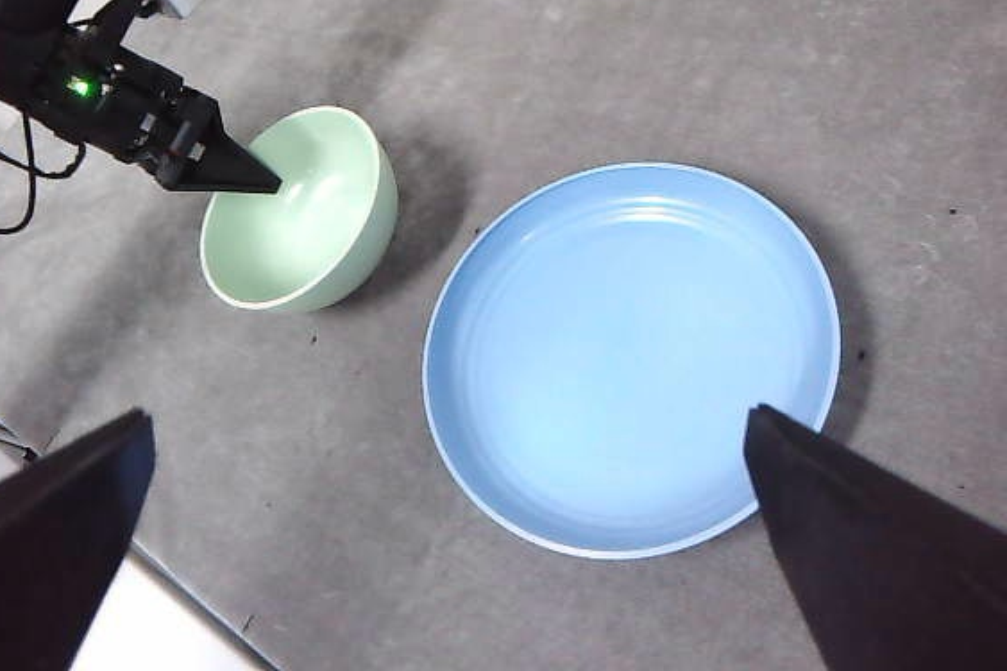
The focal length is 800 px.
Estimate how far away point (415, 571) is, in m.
0.395
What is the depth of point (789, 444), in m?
0.107
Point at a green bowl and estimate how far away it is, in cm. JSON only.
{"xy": [294, 249], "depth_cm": 52.3}
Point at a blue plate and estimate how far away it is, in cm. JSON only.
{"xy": [643, 303], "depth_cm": 40.9}
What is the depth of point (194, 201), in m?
0.608
